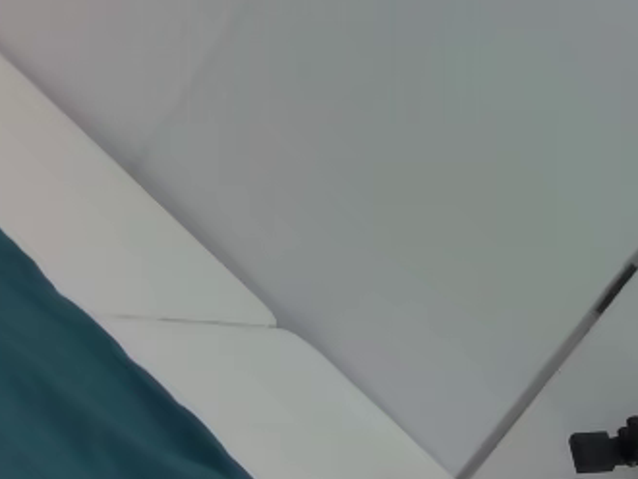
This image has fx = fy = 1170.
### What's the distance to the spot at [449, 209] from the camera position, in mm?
Estimated at 870mm.

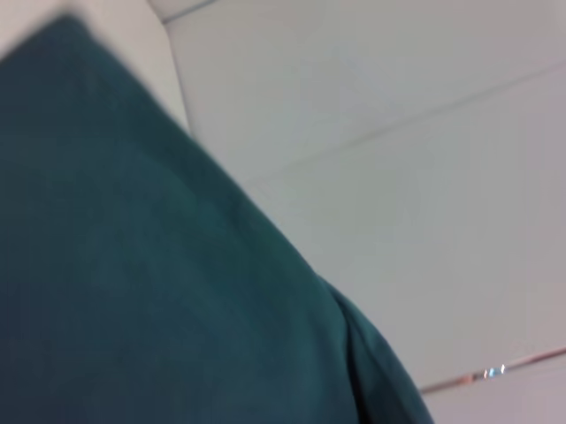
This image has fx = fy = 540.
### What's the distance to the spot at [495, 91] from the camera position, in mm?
Estimated at 745mm.

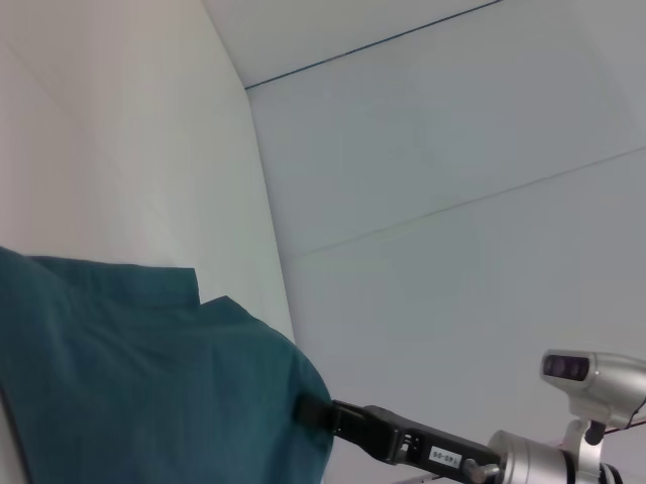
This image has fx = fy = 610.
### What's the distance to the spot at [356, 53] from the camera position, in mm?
Estimated at 1131mm.

